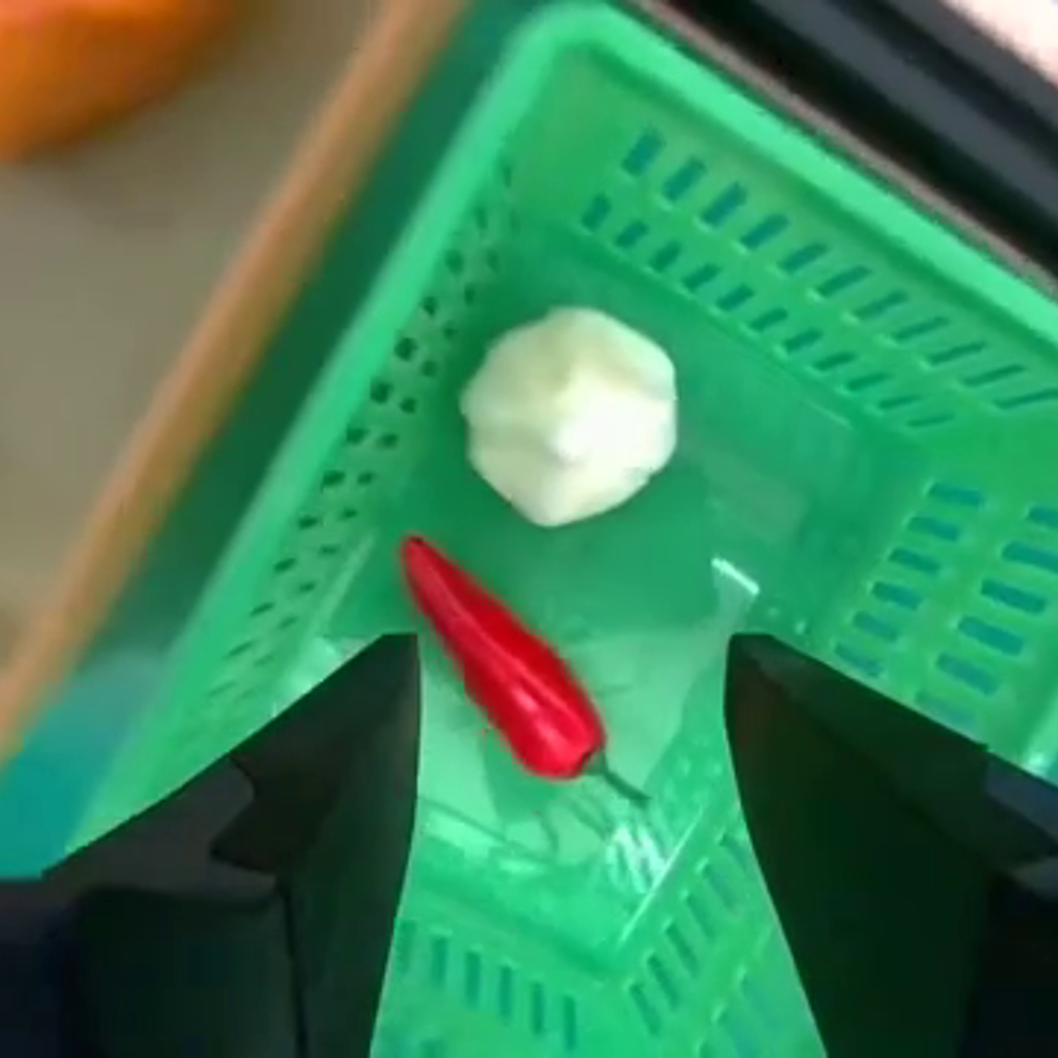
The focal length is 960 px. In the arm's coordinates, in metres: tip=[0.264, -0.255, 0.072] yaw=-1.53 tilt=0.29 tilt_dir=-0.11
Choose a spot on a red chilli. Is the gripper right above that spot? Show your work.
Red chilli: pixel (509, 677)
Where the gripper would land: (543, 592)
Gap right in the image ≈ -0.007 m
Gap up in the image ≈ -0.014 m
Image right, in the arm's axes = (cos(yaw), sin(yaw)) = (cos(-1.53), sin(-1.53)) = (0.041, -0.999)
Image up, in the arm's axes = (-sin(yaw), cos(yaw)) = (0.999, 0.041)
Move = gap right × image right + gap up × image up = -0.007 × (0.041, -0.999) + (-0.014) × (0.999, 0.041) = (-0.014, 0.006) m
Target = tip + move = (0.264, -0.255) + (-0.014, 0.006) = (0.250, -0.249) m
Distance to move = √((-0.014)² + 0.006²) = 0.015 m
Lined up (within 0.02 m)? 0.015 < 0.02, so yes
